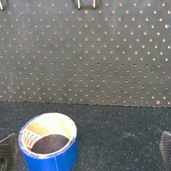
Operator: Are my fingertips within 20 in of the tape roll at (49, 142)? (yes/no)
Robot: Yes
